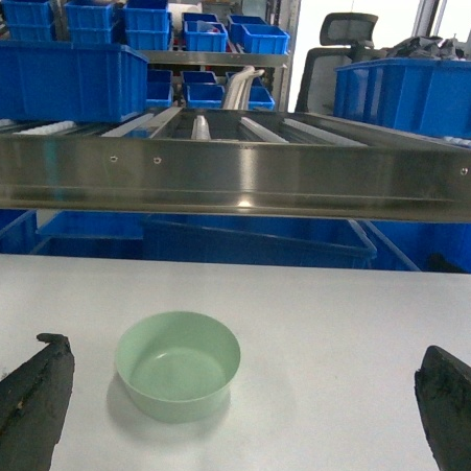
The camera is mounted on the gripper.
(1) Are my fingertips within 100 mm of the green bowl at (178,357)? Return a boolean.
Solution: False
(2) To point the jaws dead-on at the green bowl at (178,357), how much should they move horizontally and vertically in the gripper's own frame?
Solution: Left by 46 mm, down by 244 mm
